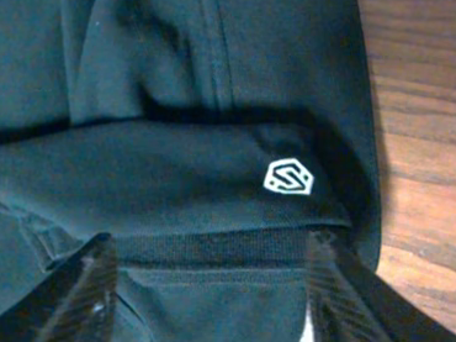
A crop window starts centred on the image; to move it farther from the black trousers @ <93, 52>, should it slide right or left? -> Right
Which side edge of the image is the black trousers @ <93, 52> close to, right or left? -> Left
